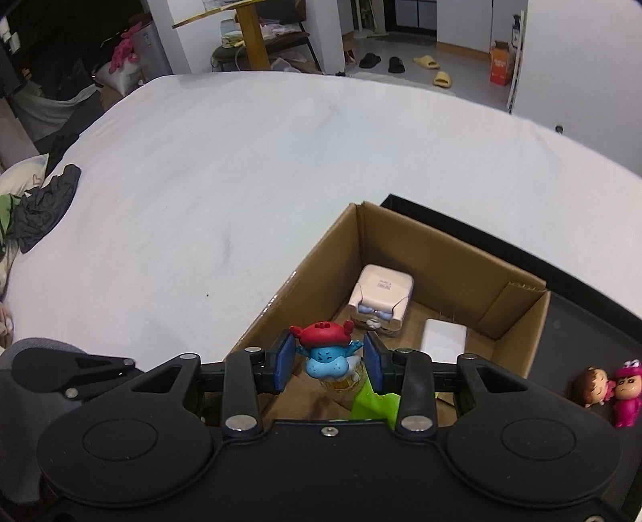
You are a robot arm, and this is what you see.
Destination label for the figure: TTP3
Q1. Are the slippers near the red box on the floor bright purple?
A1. No, they're yellow.

Q2. Tell me which of the white flat block at x=445, y=341 and point x=303, y=177 sits nearer to the lens. Format: JSON
A2. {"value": "white flat block at x=445, y=341"}

Q3. Which has the larger distance to the camera, the black tray at x=582, y=321 or the point at x=323, y=334? Format: JSON
A3. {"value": "black tray"}

Q4. I'd like to know the distance between the open cardboard box at x=449, y=257 and the black tray at x=582, y=321. Measure in centimetres. Format: JSON
A4. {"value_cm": 19.9}

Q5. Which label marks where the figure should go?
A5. The figure should go to TTP3.

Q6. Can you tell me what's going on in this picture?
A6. A black gripper with blue fingertips is at a small red and blue figure over an open cardboard box of small items, with a white surface and a room behind it.

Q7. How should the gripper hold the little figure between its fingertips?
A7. Gently, without squeezing too hard.

